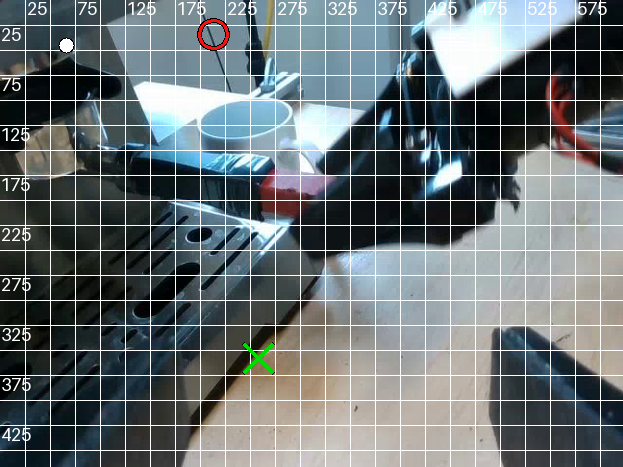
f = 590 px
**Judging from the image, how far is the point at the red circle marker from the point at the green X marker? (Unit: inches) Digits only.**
51.6

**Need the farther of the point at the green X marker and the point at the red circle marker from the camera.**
point at the red circle marker

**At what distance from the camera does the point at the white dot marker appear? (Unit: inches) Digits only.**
11.4

